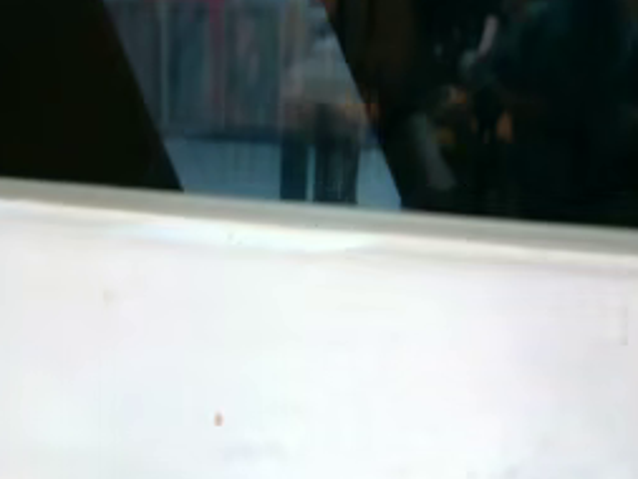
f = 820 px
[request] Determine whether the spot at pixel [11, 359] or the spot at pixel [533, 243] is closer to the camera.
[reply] the spot at pixel [533, 243]
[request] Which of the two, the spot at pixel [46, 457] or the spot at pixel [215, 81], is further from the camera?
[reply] the spot at pixel [46, 457]
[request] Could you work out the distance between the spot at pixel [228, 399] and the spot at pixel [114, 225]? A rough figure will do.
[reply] approx. 20 cm
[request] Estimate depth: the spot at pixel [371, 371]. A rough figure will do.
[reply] approx. 76 cm
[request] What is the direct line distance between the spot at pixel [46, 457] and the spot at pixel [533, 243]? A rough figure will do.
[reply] approx. 53 cm
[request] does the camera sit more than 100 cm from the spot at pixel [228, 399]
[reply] nope
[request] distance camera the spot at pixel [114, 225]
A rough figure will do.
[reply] approx. 75 cm
